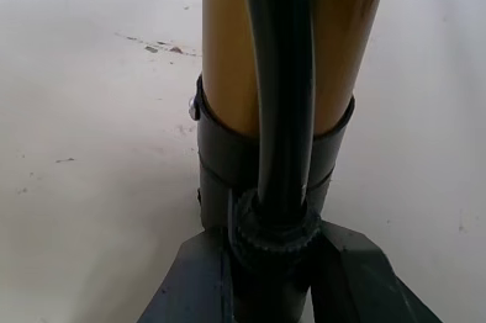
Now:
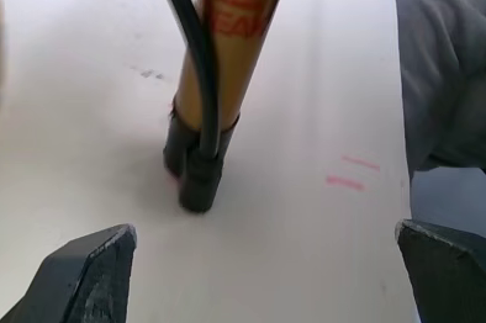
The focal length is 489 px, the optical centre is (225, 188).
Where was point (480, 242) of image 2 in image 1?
on the gripper
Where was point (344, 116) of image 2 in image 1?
out of view
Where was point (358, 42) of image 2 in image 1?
out of view
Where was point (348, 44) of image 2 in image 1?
out of view
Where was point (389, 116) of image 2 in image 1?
out of view
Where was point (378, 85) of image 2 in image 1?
out of view
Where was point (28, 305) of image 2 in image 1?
on the gripper
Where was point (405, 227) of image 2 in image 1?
on the gripper
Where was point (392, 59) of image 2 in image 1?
out of view
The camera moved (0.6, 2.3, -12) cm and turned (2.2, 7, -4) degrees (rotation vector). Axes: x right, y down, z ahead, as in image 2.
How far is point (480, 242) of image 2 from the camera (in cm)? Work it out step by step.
Match in image 1: it moves with the camera, so can't triangulate
Depth by eye ~ 7.9 cm
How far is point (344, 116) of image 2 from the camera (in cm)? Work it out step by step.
Match in image 1: out of view, so can't triangulate
Depth by eye ~ 29.2 cm
